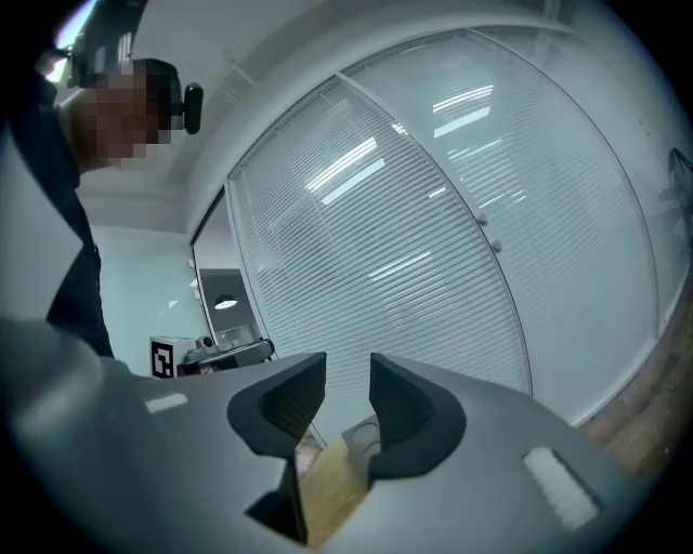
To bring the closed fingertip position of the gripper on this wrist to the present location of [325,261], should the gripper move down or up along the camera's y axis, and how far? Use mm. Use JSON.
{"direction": "up", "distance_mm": 111}

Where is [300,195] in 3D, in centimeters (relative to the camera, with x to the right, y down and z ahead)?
(-24.4, -41.0, 78.0)

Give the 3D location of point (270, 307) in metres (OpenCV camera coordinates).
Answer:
(-0.443, 0.192, 0.873)

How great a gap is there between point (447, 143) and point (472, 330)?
2.342ft

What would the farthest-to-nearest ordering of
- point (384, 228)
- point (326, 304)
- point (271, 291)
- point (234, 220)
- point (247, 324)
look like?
point (247, 324), point (234, 220), point (271, 291), point (326, 304), point (384, 228)

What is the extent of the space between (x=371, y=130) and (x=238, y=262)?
1.066 meters

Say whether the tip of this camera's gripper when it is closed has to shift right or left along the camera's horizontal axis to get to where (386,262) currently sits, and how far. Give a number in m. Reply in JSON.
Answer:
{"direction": "right", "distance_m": 0.152}

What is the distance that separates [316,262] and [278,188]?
0.525 meters

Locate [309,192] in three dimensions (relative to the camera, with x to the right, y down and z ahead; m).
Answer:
(-0.193, -0.413, 0.757)

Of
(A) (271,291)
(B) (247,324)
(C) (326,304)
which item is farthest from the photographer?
(B) (247,324)

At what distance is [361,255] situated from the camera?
652mm

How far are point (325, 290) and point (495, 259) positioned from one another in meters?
0.675

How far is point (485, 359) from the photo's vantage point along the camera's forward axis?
447 mm

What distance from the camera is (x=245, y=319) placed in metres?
2.907

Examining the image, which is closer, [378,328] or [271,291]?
[378,328]

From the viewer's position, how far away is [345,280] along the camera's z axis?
2.237ft

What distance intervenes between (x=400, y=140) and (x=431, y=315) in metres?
0.722

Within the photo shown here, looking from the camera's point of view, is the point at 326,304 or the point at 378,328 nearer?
the point at 378,328

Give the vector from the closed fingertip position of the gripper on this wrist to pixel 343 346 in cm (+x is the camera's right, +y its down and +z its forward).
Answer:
(-1.0, 26.7, 57.8)

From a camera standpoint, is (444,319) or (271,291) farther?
(271,291)

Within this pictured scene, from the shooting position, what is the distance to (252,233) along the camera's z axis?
94.1 cm

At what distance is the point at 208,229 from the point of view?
1470mm

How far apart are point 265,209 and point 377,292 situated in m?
0.813

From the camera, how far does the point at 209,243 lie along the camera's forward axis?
164.7 centimetres

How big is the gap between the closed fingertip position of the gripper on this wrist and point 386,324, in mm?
547

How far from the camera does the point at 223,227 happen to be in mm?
1559

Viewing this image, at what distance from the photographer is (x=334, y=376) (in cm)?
70.3
